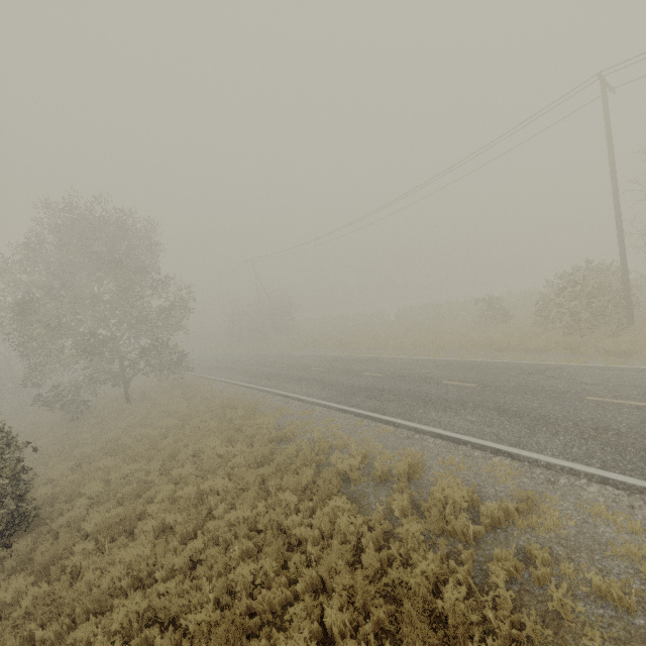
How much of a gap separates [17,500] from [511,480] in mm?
13061

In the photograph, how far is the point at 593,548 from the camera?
542 cm

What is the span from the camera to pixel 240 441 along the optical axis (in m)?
12.4

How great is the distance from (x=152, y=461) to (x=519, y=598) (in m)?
12.3

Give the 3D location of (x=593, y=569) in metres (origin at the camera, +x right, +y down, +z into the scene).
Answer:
(4.24, 3.88, 5.07)

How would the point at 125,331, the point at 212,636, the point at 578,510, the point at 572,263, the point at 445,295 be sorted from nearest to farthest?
the point at 212,636 < the point at 578,510 < the point at 125,331 < the point at 445,295 < the point at 572,263

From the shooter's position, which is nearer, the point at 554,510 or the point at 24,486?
the point at 554,510

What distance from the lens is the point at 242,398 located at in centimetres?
1934

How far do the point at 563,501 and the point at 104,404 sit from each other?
2767 centimetres

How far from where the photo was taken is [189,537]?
8156 mm

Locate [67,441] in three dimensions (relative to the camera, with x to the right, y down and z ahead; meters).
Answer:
(-14.01, 6.49, 17.69)

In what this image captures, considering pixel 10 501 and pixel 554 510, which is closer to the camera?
pixel 554 510

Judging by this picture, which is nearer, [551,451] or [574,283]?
[551,451]

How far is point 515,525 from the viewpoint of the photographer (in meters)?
6.21

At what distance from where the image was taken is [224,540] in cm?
769

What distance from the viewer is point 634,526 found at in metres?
5.51

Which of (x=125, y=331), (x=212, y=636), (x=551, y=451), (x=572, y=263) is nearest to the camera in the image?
(x=212, y=636)

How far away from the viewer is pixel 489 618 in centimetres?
478

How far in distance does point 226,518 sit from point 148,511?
107 inches

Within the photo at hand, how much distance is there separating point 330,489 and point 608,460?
20.6 ft

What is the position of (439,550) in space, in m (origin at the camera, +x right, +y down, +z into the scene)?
(2.20, 4.30, 6.11)

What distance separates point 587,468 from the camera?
23.2ft
